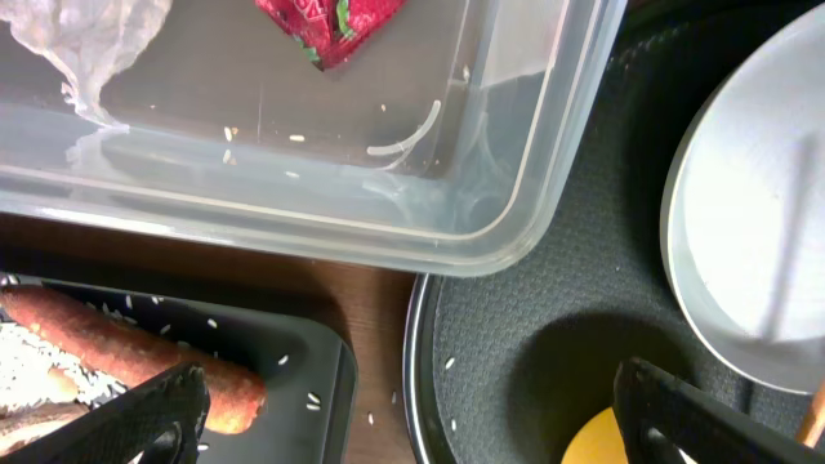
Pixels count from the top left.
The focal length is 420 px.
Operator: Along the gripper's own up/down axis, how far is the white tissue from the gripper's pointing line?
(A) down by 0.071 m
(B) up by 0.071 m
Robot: B
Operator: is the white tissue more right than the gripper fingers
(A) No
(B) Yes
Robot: A
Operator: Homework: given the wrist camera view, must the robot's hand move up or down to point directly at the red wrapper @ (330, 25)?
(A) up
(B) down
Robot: A
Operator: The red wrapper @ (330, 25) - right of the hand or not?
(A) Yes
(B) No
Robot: B
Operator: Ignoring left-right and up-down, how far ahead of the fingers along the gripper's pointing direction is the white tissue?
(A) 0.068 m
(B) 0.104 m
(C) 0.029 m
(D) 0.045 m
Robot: B
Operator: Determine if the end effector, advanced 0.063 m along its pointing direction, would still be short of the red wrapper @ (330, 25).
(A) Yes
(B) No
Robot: A
